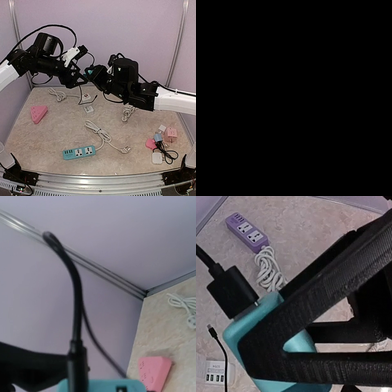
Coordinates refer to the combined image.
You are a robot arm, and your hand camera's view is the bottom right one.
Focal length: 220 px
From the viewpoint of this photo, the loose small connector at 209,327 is 48.9 centimetres away.
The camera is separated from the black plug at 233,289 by 8.6 centimetres.
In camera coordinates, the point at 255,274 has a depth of 55.9 centimetres.
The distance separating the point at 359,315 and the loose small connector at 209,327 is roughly 43.7 centimetres.
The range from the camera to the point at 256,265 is 57.2 centimetres.
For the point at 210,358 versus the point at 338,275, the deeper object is the point at 210,358.
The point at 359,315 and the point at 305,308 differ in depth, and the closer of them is the point at 305,308.
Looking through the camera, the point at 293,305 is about 7.0 centimetres away.
